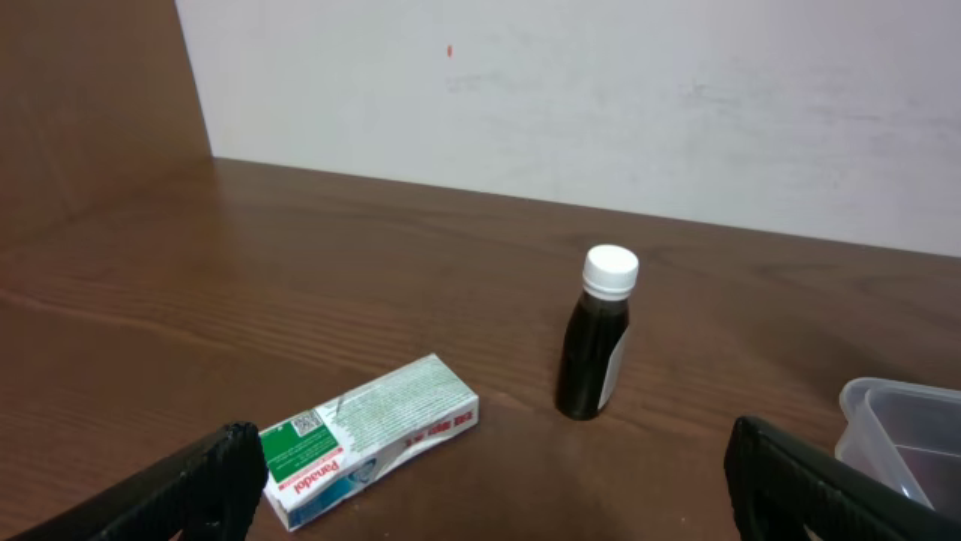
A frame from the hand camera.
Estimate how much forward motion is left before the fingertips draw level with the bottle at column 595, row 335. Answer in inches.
Around 6.7in
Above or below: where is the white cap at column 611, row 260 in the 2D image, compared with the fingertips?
Above
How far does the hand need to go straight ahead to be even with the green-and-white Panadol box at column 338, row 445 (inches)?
Around 4.7in
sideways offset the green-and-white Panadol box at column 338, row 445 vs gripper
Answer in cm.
7.6cm left
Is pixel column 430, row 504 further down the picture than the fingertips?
Yes
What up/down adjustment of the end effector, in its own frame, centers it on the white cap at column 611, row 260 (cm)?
4.2cm down
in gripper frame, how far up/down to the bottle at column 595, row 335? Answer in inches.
3.5in down
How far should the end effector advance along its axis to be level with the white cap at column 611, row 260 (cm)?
Around 17.7cm
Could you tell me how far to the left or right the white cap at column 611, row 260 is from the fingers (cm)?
7.2cm right
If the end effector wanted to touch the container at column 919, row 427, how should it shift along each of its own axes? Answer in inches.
7.8in right / 3.4in down / 3.7in forward
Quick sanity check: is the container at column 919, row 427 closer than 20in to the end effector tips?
Yes
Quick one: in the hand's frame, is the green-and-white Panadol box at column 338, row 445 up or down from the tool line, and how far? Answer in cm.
12.2cm down
